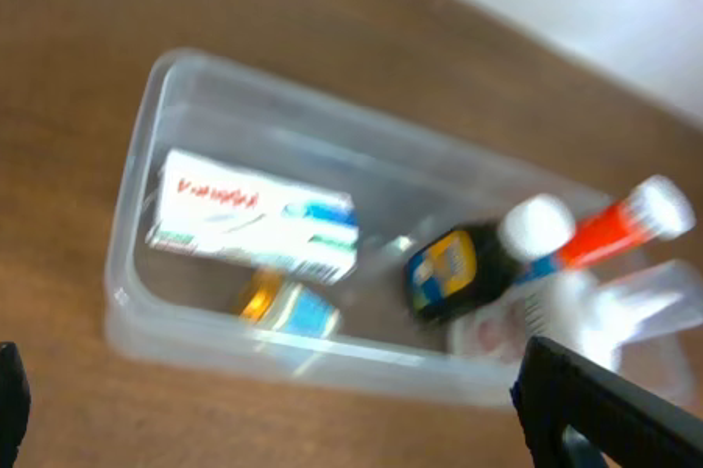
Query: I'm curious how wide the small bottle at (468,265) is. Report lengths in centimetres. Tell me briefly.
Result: The small bottle at (468,265) is approximately 4.1 cm in width.
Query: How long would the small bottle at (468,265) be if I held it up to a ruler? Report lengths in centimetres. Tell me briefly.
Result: Measured end to end, the small bottle at (468,265) is approximately 11.2 cm.
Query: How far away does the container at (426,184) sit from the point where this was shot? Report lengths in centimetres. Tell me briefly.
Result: The camera sees the container at (426,184) at a depth of 32.7 cm.
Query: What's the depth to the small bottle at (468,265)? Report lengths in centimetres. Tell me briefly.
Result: The small bottle at (468,265) lies at roughly 30.4 cm from the camera.
